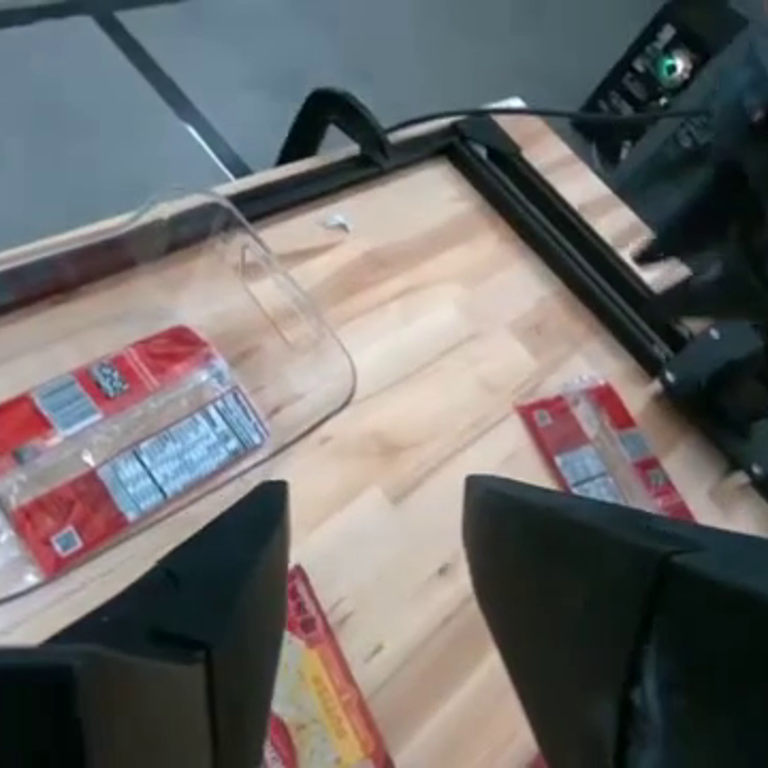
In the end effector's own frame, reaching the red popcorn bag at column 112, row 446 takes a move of 13.2 cm to the left, 11.9 cm down and 28.4 cm forward.
